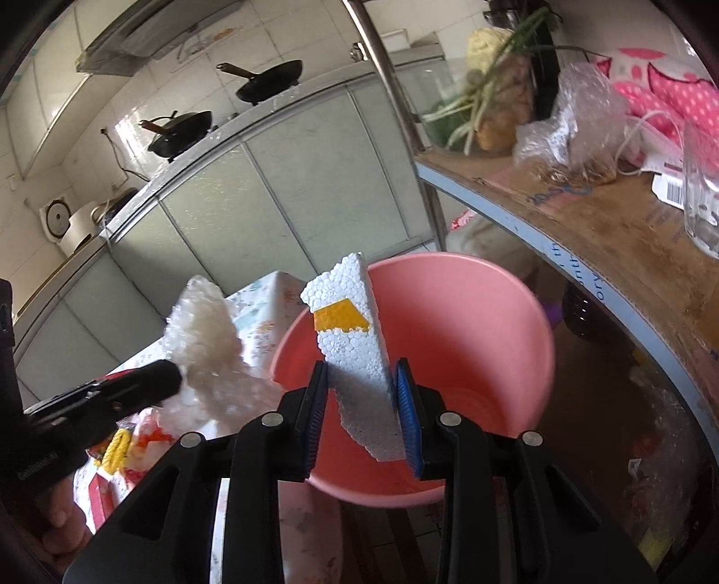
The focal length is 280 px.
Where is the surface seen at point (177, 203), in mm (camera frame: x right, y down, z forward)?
(-673, -344, 814)

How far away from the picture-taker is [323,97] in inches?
28.50

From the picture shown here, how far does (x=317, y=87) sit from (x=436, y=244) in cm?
63.5

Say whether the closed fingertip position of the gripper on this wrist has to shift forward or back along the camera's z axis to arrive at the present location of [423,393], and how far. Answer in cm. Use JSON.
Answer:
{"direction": "back", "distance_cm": 3.7}

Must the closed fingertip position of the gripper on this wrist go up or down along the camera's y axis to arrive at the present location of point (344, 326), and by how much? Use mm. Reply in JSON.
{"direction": "up", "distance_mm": 23}

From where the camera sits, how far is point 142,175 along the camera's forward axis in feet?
3.700

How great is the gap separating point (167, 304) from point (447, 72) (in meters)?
1.302

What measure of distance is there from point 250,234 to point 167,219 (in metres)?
0.351

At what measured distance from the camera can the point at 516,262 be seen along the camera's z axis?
0.461 m

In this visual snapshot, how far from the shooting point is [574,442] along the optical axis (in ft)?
1.073

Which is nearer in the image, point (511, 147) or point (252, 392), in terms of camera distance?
point (252, 392)

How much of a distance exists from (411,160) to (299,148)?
50.7cm

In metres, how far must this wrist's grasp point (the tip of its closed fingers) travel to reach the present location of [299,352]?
0.137

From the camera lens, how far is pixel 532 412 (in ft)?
0.399

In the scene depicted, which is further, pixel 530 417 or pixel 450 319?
pixel 450 319

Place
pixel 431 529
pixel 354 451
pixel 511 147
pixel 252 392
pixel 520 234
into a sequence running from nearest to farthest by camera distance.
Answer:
pixel 252 392, pixel 354 451, pixel 520 234, pixel 511 147, pixel 431 529

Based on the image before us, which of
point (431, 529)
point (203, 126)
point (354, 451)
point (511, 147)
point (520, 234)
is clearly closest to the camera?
point (354, 451)

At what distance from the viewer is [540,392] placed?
12.8 cm

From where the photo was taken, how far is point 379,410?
11.1 cm

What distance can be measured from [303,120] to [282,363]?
83.2cm

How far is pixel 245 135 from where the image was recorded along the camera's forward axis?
74.5 cm

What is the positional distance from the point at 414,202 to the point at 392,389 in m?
0.999

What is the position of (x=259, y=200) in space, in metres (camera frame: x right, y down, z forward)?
(-0.357, -0.341, 0.889)

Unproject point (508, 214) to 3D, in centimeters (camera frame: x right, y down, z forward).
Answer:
(15.7, -8.8, 25.8)

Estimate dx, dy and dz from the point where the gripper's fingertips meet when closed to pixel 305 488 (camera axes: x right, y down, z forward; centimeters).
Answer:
(-4.2, 10.4, 3.6)

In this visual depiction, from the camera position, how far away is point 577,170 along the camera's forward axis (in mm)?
182

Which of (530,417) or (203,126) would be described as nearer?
(530,417)
